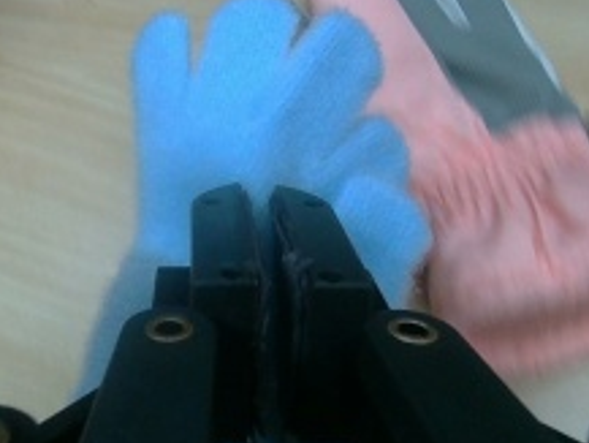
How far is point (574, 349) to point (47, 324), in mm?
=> My estimate is 184 millimetres.
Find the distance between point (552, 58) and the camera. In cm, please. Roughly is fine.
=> Somewhere near 30 centimetres.
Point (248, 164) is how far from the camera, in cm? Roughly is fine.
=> Around 11 centimetres.
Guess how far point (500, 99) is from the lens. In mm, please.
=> It's roughly 230 millimetres from the lens.
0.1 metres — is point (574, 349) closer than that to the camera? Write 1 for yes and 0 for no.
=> 0
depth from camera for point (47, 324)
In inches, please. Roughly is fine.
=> That's 9 inches.
